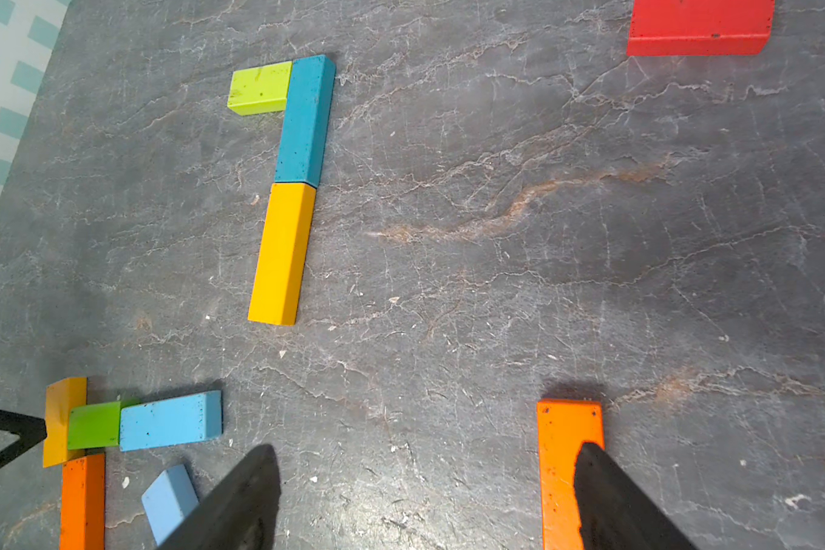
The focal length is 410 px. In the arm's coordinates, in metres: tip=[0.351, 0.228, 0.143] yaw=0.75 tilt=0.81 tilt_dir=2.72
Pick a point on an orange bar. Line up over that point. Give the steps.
Orange bar: pixel (568, 419)
Spot straight below the gripper: (523, 416)
Error right in the image ≈ 0.023 m
Error up in the image ≈ 0.001 m
Image right, in the arm's axes = (cos(yaw), sin(yaw)) = (cos(0.75), sin(0.75)) = (0.732, 0.682)
Image up, in the arm's axes = (-sin(yaw), cos(yaw)) = (-0.682, 0.732)
Move = error right × image right + error up × image up = 0.023 × (0.732, 0.682) + 0.001 × (-0.682, 0.732) = (0.016, 0.016) m
Goal = tip + move = (0.351, 0.228) + (0.016, 0.016) = (0.367, 0.244) m
Distance to move = √(0.016² + 0.016²) = 0.023 m
Lined up before the move (within 0.02 m)? 0.023 ≥ 0.02, so no
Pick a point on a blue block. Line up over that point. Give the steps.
Blue block: pixel (313, 72)
Spot straight below the gripper: (523, 416)
Error right in the image ≈ -0.135 m
Error up in the image ≈ 0.213 m
Image right, in the arm's axes = (cos(yaw), sin(yaw)) = (cos(0.75), sin(0.75)) = (0.732, 0.682)
Image up, in the arm's axes = (-sin(yaw), cos(yaw)) = (-0.682, 0.732)
Move = error right × image right + error up × image up = -0.135 × (0.732, 0.682) + 0.213 × (-0.682, 0.732) = (-0.244, 0.064) m
Goal = tip + move = (0.351, 0.228) + (-0.244, 0.064) = (0.107, 0.292) m
Distance to move = √((-0.244)² + 0.064²) = 0.252 m
Lined up before the move (within 0.02 m)? 0.252 ≥ 0.02, so no
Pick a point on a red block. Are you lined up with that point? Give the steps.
Red block: pixel (706, 17)
Spot straight below the gripper: (523, 416)
Error right in the image ≈ 0.103 m
Error up in the image ≈ 0.179 m
Image right, in the arm's axes = (cos(yaw), sin(yaw)) = (cos(0.75), sin(0.75)) = (0.732, 0.682)
Image up, in the arm's axes = (-sin(yaw), cos(yaw)) = (-0.682, 0.732)
Move = error right × image right + error up × image up = 0.103 × (0.732, 0.682) + 0.179 × (-0.682, 0.732) = (-0.047, 0.201) m
Goal = tip + move = (0.351, 0.228) + (-0.047, 0.201) = (0.304, 0.429) m
Distance to move = √((-0.047)² + 0.201²) = 0.206 m
Lined up (within 0.02 m)? 0.206 ≥ 0.02, so no
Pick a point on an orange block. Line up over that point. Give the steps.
Orange block: pixel (82, 487)
Spot straight below the gripper: (523, 416)
Error right in the image ≈ -0.331 m
Error up in the image ≈ -0.063 m
Image right, in the arm's axes = (cos(yaw), sin(yaw)) = (cos(0.75), sin(0.75)) = (0.732, 0.682)
Image up, in the arm's axes = (-sin(yaw), cos(yaw)) = (-0.682, 0.732)
Move = error right × image right + error up × image up = -0.331 × (0.732, 0.682) + (-0.063) × (-0.682, 0.732) = (-0.199, -0.272) m
Goal = tip + move = (0.351, 0.228) + (-0.199, -0.272) = (0.152, -0.044) m
Distance to move = √((-0.199)² + (-0.272)²) = 0.337 m
Lined up before the move (within 0.02 m)? 0.337 ≥ 0.02, so no
